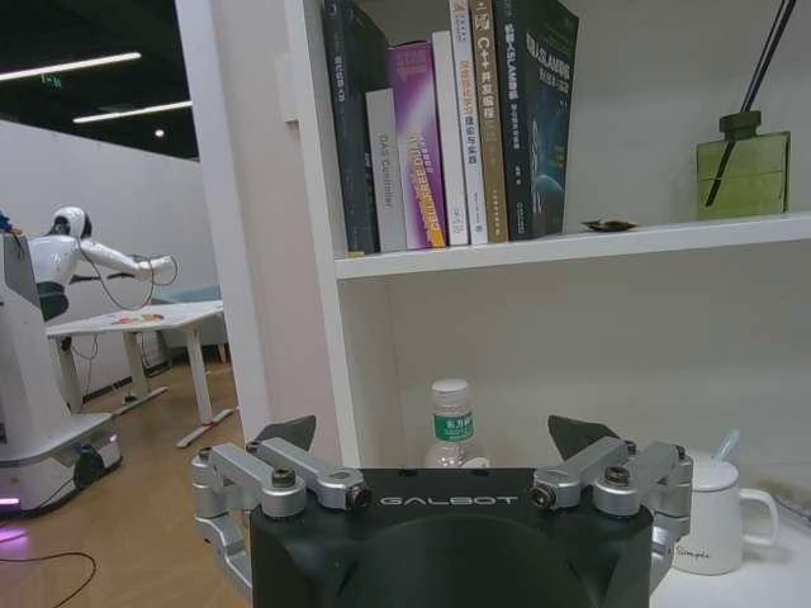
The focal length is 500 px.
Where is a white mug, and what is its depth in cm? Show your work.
Position in the image: (711, 550)
Edges: (721, 572), (738, 471)
Size in pixels = sqrt((738 - 721)**2 + (572 - 471)**2) = 102 px
True size ~ 9.8 cm
Depth = focal length * true size / size in pixels = 500 * 9.8 / 102 = 48.0 cm
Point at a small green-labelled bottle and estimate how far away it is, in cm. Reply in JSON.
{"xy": [753, 184], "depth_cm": 55.4}
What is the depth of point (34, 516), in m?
2.209
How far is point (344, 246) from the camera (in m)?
0.505
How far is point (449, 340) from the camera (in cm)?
70.7
